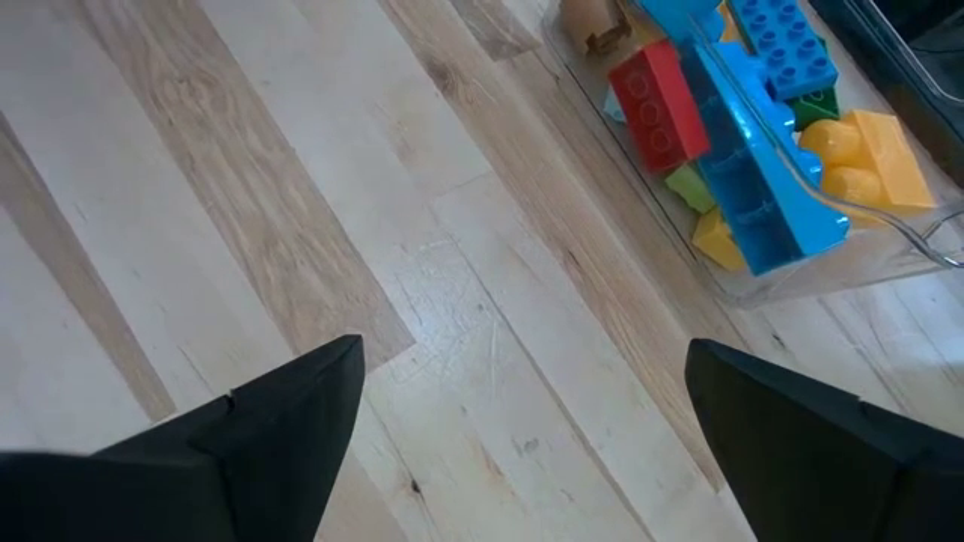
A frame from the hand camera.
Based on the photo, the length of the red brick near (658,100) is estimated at 6 centimetres.
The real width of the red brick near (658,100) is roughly 4 centimetres.
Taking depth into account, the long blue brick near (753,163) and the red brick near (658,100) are 6 centimetres apart.
